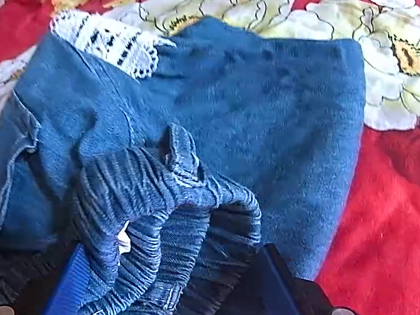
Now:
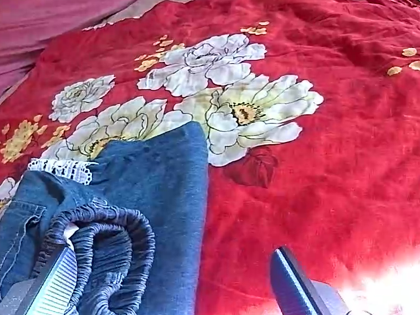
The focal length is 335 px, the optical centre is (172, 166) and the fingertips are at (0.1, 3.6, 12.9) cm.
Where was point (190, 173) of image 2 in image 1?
[336, 131]
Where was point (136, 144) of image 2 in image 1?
[249, 39]
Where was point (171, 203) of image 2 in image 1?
[293, 173]
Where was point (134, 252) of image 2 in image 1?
[210, 245]
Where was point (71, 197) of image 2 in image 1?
[112, 110]
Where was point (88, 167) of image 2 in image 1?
[157, 48]
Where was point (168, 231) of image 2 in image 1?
[277, 227]
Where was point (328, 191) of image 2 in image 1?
out of view
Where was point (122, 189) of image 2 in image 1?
[211, 109]
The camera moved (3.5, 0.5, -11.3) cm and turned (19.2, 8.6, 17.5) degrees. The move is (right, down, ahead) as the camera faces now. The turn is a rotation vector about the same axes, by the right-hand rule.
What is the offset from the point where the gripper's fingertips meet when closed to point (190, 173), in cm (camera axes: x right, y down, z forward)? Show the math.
Match in image 1: (336, 131)
Lens distortion: too large to triangulate
Depth by eye ≈ 25.2 cm
Right of the camera = (x - centre x) × depth / focal length = (190 - 172) × 25.2 / 335 = 1.4 cm
Down from the camera = (y - centre y) × depth / focal length = (173 - 166) × 25.2 / 335 = 0.5 cm
From the fingertips = (right, down, depth) - fingertips = (1.4, 0.5, 25.2) - (0.1, 3.6, 12.9) = (1.3, -3.1, 12.3) cm
Between the fingers? no
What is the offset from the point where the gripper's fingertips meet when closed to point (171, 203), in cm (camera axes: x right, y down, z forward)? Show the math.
Match in image 1: (293, 173)
Lens distortion: small
With the camera's turn undone = (293, 173) rotated by (-19.2, -8.6, -17.5) degrees = (257, 255)
Disparity in x = 257 - 171 = 86 px
Pixels from centre = 257 - 172 = 85 px
Depth = (focal length × move right - pixels from centre × move ahead) / disparity = (335 × 3.5 - 85 × (-11.3)) / 86 = (1172.5 - (-960.5)) / 86 = 2133 / 86 = 24.8 cm
Right of the camera = (x - centre x) × depth / focal length = (171 - 172) × 24.8 / 335 = -0.1 cm
Down from the camera = (y - centre y) × depth / focal length = (203 - 166) × 24.8 / 335 = 2.7 cm
From the fingertips = (right, down, depth) - fingertips = (-0.1, 2.7, 24.8) - (0.1, 3.6, 12.9) = (-0.2, -0.9, 11.9) cm
Between the fingers? no
